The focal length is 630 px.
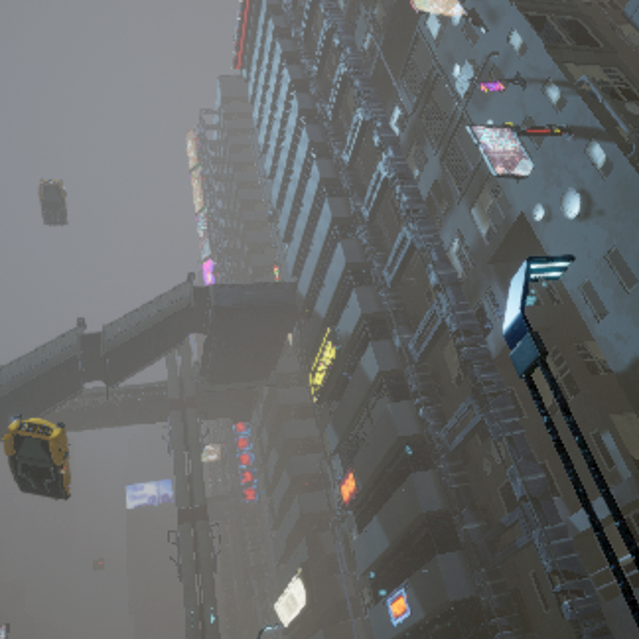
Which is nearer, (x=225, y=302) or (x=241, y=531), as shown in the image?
(x=225, y=302)

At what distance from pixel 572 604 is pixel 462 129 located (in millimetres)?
17249

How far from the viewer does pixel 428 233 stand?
82.5 ft

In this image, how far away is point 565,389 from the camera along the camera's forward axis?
23.1 metres

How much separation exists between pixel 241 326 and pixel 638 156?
97.7 feet

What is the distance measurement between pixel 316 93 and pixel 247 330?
16543 millimetres

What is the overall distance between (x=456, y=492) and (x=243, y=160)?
53.8 m

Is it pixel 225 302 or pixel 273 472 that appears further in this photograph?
pixel 273 472

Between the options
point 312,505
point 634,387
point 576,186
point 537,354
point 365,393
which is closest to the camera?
point 537,354

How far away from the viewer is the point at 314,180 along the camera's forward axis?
34875 mm

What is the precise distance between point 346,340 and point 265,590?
200 ft

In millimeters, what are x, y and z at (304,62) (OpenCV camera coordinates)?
(-892, -16335, 38107)

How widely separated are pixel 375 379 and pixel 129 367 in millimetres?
18739

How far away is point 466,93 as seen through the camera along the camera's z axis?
24.1 m

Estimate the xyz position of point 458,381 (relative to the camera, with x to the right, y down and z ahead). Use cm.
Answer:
(602, 251, 2756)

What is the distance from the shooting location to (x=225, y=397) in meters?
57.9

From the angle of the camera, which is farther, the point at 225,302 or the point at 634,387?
the point at 225,302

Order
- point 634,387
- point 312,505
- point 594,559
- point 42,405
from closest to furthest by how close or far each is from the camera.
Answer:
point 634,387
point 594,559
point 42,405
point 312,505

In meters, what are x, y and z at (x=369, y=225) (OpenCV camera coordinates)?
(2.55, -4.81, 31.13)

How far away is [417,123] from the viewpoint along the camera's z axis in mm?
28923

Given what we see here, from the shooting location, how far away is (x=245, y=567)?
3057 inches

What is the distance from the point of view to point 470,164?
25.0 m

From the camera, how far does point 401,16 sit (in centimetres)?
3085
